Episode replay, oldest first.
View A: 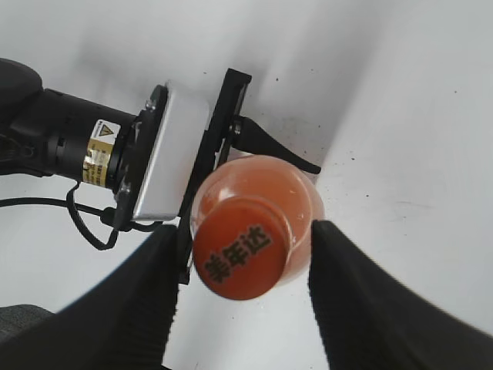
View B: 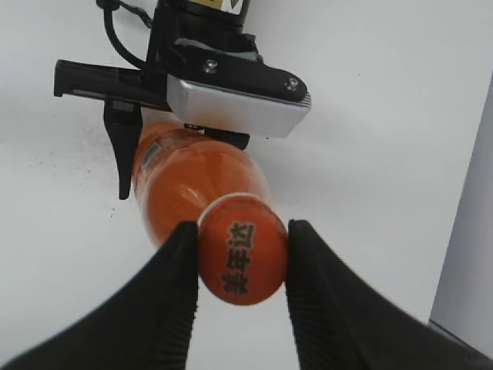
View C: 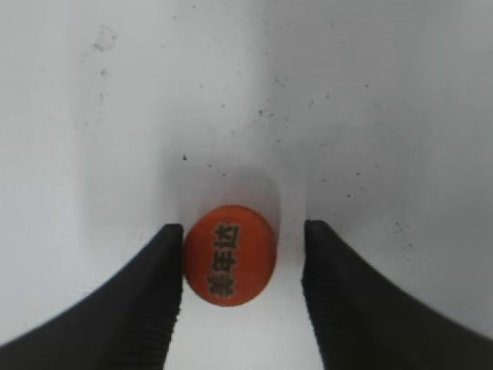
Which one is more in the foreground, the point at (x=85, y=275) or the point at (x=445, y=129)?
the point at (x=445, y=129)

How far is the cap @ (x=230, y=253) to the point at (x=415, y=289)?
0.065m

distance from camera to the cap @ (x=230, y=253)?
0.109m

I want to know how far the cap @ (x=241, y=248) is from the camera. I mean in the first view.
0.108m

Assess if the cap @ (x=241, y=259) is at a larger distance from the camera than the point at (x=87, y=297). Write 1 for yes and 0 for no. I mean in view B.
0

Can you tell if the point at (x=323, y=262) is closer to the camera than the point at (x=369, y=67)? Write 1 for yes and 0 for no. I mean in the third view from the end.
1

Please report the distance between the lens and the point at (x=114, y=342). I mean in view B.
0.063m

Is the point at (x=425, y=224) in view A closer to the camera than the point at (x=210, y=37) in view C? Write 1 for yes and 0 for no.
0

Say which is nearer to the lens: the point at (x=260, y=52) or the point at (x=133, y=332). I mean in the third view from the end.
the point at (x=133, y=332)

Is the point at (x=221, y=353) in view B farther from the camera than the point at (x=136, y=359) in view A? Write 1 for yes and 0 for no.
1

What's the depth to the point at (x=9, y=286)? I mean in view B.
0.315m

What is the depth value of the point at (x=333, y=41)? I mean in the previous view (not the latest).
0.372m

